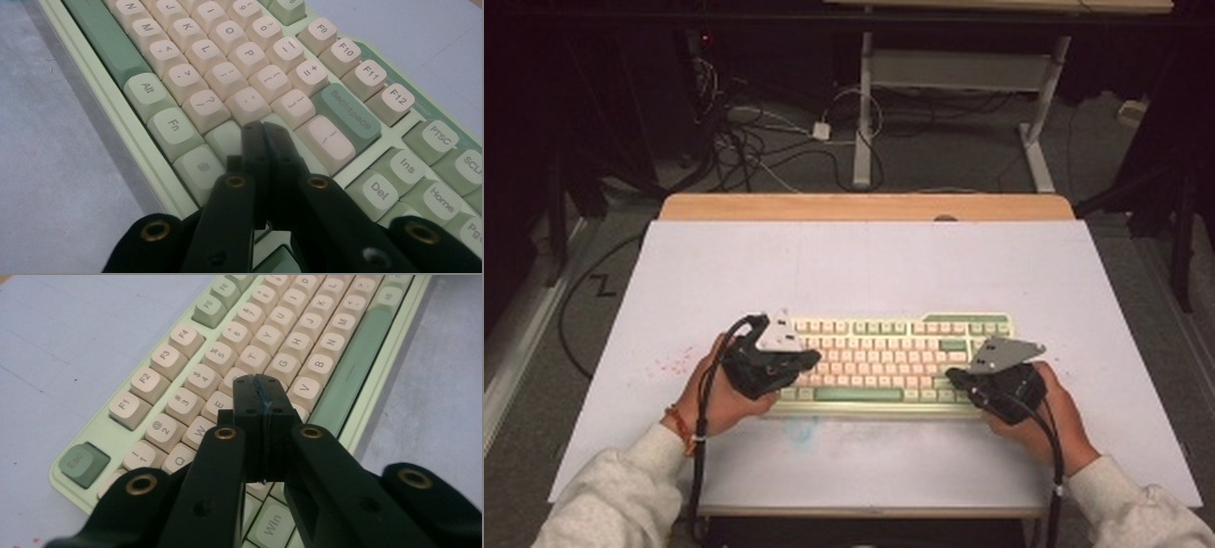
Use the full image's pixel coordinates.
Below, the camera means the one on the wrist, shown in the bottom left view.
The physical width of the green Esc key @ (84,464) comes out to 2 cm.
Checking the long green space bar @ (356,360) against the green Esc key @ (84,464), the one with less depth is the green Esc key.
